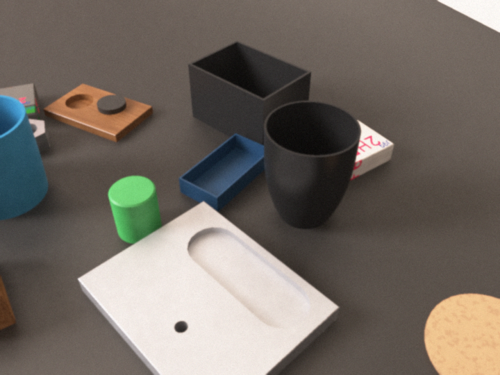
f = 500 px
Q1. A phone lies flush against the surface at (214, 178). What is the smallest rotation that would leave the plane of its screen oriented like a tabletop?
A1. about 0 deg

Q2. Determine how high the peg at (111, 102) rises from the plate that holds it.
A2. about 0.6cm

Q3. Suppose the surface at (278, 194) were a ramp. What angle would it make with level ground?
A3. about 82 deg

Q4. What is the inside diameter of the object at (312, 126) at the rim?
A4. about 7.3cm

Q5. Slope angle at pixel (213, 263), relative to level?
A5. about 0 deg

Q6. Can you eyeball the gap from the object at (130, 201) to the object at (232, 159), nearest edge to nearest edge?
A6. about 3.7cm

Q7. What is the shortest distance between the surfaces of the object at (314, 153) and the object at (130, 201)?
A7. about 9.2cm

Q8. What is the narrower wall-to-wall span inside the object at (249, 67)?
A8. about 7.0cm

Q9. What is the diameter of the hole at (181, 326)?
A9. about 1.0cm

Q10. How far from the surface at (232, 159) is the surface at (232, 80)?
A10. about 12.7cm

